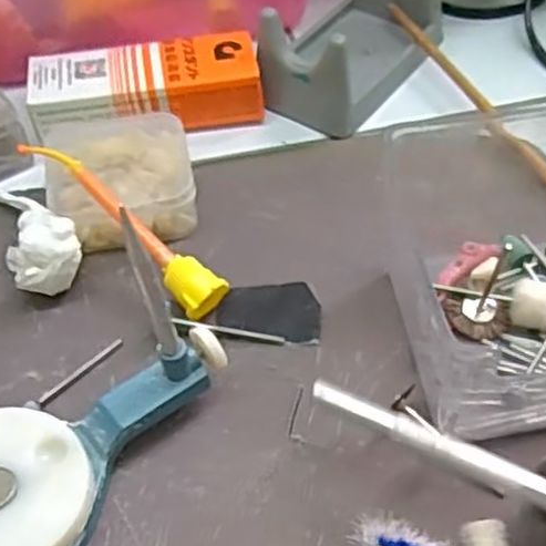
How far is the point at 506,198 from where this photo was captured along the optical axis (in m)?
0.30

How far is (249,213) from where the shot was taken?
0.32 metres

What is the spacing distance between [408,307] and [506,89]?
0.511ft

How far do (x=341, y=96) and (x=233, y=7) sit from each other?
9.4 cm

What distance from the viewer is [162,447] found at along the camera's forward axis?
0.25m

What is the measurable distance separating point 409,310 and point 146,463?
4.23 inches

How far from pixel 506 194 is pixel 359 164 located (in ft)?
0.21

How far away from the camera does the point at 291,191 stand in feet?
1.08

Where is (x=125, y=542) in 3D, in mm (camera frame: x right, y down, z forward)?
(-45, 82, 225)

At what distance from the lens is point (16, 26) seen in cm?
36.7

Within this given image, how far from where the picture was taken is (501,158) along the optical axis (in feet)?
1.04

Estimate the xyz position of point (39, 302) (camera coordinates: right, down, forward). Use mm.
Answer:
(-86, 12, 290)

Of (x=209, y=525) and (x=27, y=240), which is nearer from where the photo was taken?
(x=209, y=525)

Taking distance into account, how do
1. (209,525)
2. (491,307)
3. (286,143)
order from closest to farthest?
1. (209,525)
2. (491,307)
3. (286,143)

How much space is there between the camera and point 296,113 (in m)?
0.36

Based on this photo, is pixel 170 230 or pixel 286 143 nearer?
pixel 170 230

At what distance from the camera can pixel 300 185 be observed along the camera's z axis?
33.1cm

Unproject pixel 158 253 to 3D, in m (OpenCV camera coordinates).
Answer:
(-0.040, -0.006, 0.281)

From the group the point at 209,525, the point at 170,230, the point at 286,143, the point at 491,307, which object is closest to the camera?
the point at 209,525

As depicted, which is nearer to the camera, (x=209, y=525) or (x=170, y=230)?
(x=209, y=525)

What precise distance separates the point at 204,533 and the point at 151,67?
211mm

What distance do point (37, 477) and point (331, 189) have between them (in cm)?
16.8

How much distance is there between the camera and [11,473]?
0.745 ft
